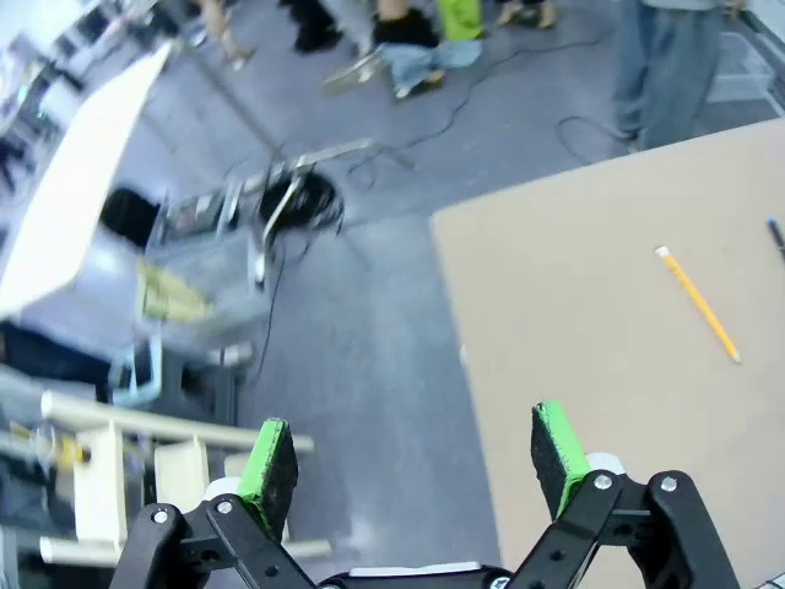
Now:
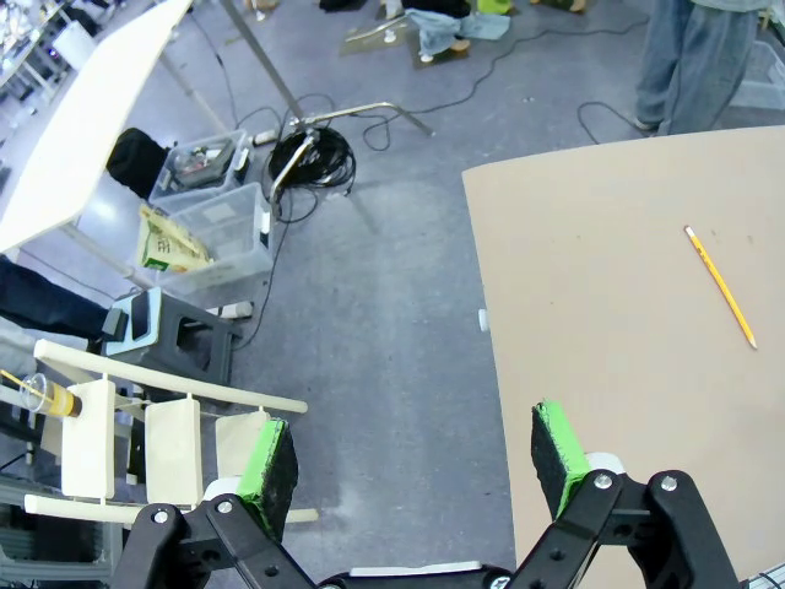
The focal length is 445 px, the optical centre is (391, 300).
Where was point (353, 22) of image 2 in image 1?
[328, 63]
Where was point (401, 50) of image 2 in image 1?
[377, 87]
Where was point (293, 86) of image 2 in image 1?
[276, 133]
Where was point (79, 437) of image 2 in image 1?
[90, 483]
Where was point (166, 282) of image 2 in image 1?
[167, 331]
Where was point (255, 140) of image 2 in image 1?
[243, 189]
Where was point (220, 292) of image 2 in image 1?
[221, 339]
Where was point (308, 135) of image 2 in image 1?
[293, 181]
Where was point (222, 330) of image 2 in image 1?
[225, 375]
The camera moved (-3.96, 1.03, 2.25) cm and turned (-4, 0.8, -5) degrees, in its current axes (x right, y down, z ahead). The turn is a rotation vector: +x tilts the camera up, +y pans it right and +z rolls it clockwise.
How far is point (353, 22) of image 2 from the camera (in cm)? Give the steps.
Match in image 1: (328, 63)
Lens distortion: too large to triangulate
Estimated depth: about 232.5 cm
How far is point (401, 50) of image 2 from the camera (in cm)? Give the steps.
Match in image 1: (377, 87)
Lens distortion: too large to triangulate
Estimated depth: about 207.9 cm
